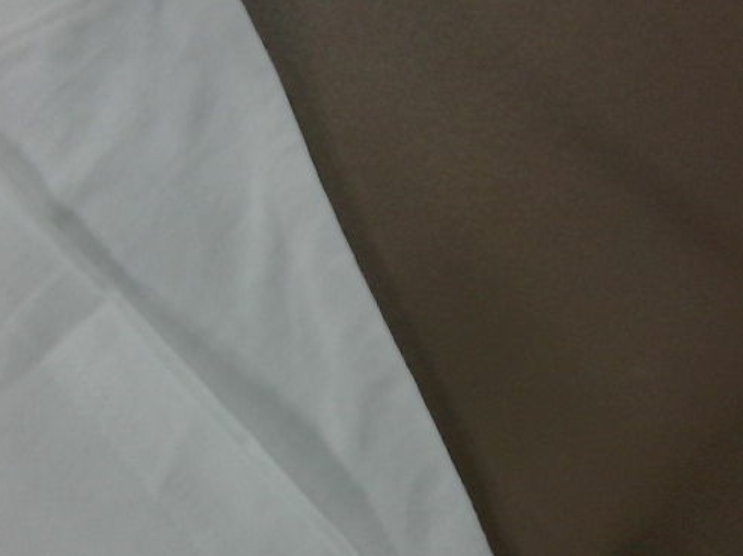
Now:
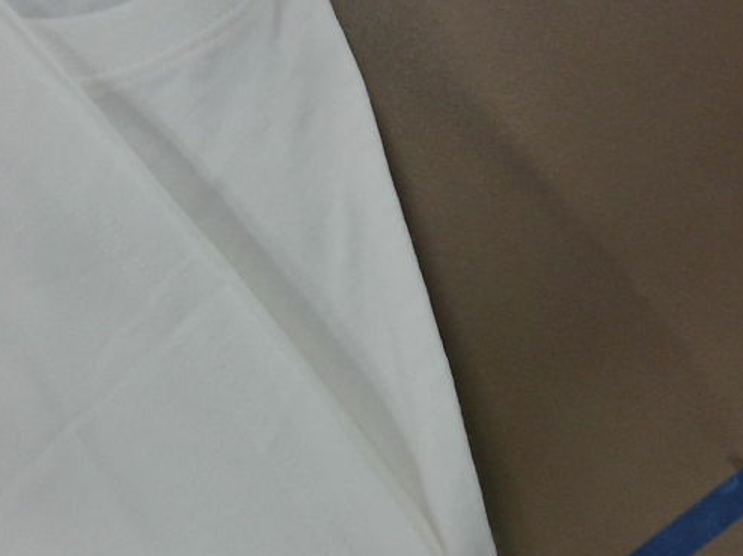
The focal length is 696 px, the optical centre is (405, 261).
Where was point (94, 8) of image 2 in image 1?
out of view
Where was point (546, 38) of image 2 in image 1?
[500, 19]
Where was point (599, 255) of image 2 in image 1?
[567, 300]
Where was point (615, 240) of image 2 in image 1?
[588, 280]
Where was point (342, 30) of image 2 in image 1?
[241, 6]
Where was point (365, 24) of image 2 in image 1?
out of view
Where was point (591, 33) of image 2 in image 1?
[558, 14]
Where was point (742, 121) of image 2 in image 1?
out of view
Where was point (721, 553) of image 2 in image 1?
out of view
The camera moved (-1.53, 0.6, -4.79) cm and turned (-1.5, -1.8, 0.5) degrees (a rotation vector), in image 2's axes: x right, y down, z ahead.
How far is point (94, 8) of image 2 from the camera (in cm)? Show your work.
Same point in image 1: out of view, so can't triangulate
Depth by eye ≈ 22.3 cm
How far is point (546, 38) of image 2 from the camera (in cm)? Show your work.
Same point in image 1: (500, 19)
Lens distortion: small
Without the rotation = (500, 19) rotated by (1.5, 1.8, -0.5) degrees = (521, -4)
Parallax in y = -4 - 38 = -42 px
Pixels from centre = -4 - 261 = -265 px
Depth = (focal length · move down - pixels from centre · move ahead) / parallax = (696 · 0.6 - (-265) · (-4.79)) / (-42) = (417.6 - 1269.35) / (-42) = -851.75 / (-42) = 20.3 cm
